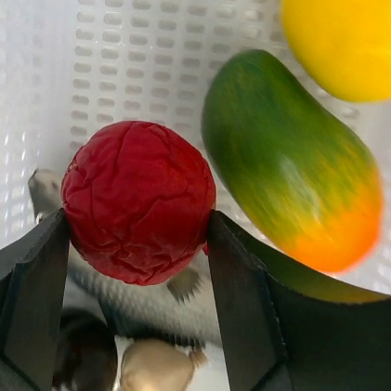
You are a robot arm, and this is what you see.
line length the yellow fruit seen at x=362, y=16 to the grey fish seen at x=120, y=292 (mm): 172
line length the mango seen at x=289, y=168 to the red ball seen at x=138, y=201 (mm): 78
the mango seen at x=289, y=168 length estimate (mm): 111
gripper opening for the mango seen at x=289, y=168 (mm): 61
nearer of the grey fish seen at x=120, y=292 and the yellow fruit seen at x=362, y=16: yellow fruit
